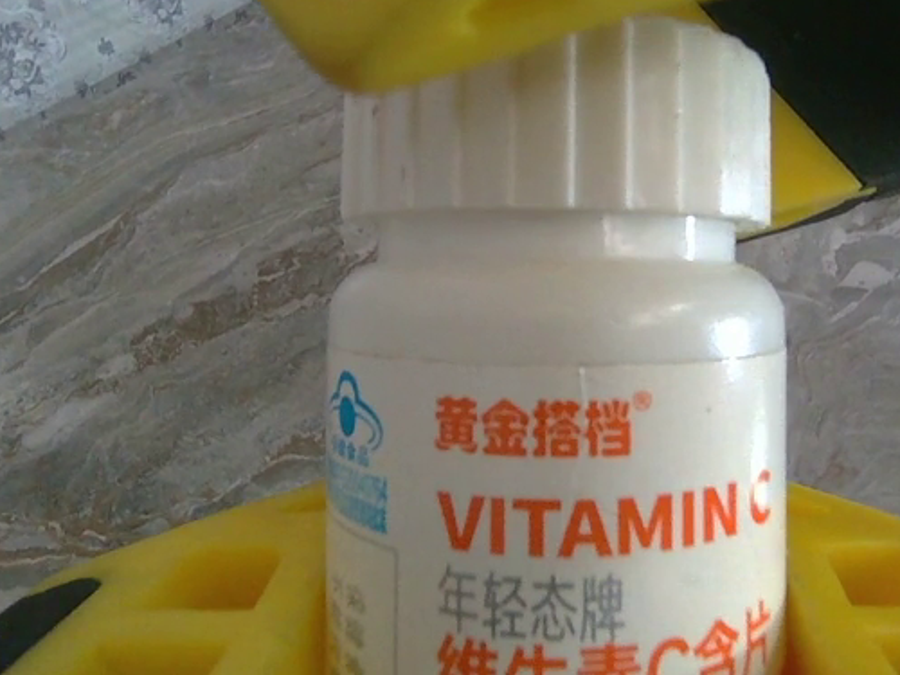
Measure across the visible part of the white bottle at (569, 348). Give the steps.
Real span ≈ 3.8 cm
Endpoints: (330, 348), (783, 348)
Span in pixels = 783 - 330 = 453 px
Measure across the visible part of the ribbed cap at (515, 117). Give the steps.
Real span ≈ 3.8 cm
Endpoints: (343, 112), (770, 125)
Span in pixels = √((770 - 343)² + (125 - 112)²) = 427 px
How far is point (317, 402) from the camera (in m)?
0.330
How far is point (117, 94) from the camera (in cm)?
48.6
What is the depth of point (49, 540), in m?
0.278
